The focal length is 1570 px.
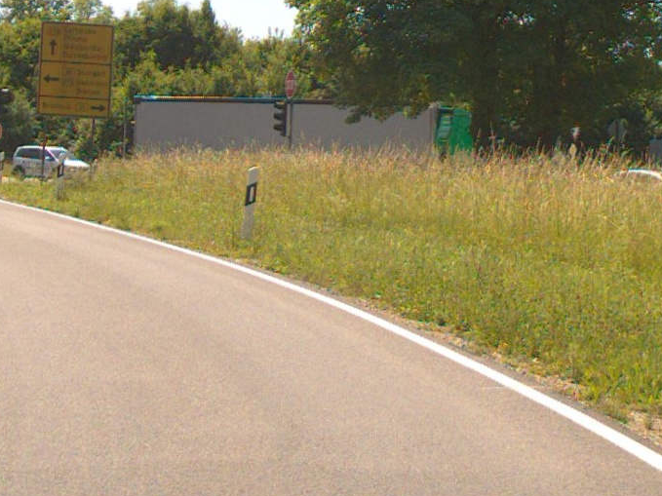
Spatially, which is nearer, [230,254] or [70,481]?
[70,481]

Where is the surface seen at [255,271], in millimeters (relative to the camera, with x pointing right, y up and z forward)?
(-795, -235, 16638)

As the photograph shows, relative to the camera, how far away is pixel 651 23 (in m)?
41.3

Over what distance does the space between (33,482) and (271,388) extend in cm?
246

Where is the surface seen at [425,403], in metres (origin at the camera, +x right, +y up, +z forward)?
(0.53, -0.82, 8.80)

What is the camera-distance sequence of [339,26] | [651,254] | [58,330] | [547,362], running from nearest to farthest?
[547,362]
[58,330]
[651,254]
[339,26]

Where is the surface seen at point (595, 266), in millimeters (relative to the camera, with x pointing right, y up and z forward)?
(2820, -182, 16858)

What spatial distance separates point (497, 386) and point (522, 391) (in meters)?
0.25

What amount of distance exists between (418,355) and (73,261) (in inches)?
303

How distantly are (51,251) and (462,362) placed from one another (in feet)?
31.5

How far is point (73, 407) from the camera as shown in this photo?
866 centimetres

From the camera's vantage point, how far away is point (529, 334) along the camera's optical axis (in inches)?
453

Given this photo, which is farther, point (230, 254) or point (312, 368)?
point (230, 254)

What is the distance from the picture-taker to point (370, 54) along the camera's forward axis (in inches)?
1471

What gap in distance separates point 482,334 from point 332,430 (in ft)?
14.0

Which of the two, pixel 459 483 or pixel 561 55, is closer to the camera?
pixel 459 483

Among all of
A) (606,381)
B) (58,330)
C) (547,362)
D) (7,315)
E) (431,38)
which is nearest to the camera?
(606,381)

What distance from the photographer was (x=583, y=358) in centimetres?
1057

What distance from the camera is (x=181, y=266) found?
1706 centimetres

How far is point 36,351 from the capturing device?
10735mm

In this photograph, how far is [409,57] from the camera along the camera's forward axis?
3710 centimetres

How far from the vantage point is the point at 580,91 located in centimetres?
3915

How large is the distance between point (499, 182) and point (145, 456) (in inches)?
669
